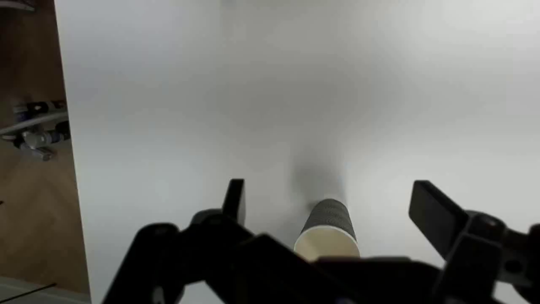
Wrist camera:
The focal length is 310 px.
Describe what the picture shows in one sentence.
A black two-fingered gripper is over a dark-sided cup on a white surface, with a brown wood-look floor and some cables visible at the left.
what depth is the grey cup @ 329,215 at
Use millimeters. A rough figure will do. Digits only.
432
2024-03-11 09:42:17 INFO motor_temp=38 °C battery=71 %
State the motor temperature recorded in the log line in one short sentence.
The motor temperature is 38 °C.
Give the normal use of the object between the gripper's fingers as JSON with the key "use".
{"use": "holding drinks"}
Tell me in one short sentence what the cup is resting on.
The cup is on a white surface.
